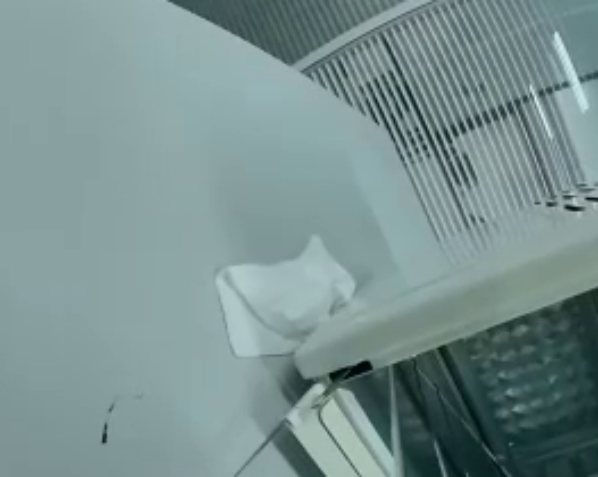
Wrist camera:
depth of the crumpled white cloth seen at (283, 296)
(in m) 0.217 m
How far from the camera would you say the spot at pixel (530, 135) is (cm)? 74.9 cm
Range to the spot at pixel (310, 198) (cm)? 35.0 cm
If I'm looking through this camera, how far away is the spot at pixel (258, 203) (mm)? 272 mm
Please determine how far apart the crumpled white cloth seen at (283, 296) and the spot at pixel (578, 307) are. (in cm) 32.9 cm
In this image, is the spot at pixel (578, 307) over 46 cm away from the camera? no
